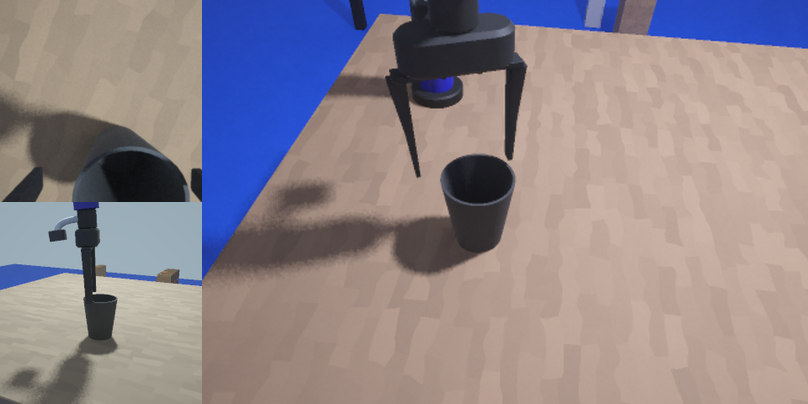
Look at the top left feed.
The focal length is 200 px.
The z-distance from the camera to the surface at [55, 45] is 22.7 centimetres.
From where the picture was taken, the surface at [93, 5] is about 22.1 centimetres away.
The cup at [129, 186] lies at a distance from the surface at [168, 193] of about 5.6 centimetres.
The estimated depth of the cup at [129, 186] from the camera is 21.8 centimetres.
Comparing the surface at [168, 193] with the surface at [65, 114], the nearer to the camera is the surface at [168, 193].
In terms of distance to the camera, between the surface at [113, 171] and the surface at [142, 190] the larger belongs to the surface at [113, 171].
